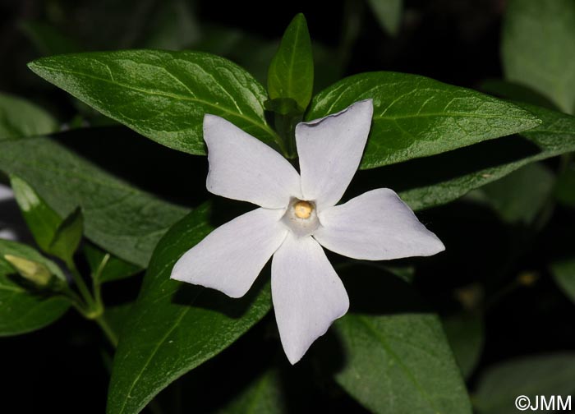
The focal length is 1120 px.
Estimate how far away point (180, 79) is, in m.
0.183
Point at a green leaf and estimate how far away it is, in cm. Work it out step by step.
Pixel: (163, 92)
Endpoints: (28, 65), (262, 112)
Apparent size = sqrt((262 - 28)^2 + (112 - 65)^2) = 239 px
Actual size: about 3.9 cm
Distance from the camera = focal length * actual size / apparent size = 1120 * 3.9 / 239 = 18.3 cm
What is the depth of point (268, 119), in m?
0.191
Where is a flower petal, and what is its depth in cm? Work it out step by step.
Pixel: (375, 229)
Endpoints: (319, 221), (443, 244)
Apparent size = sqrt((443 - 319)^2 + (244 - 221)^2) = 126 px
Actual size: about 2.0 cm
Distance from the camera = focal length * actual size / apparent size = 1120 * 2.0 / 126 = 17.8 cm
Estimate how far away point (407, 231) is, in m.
0.172
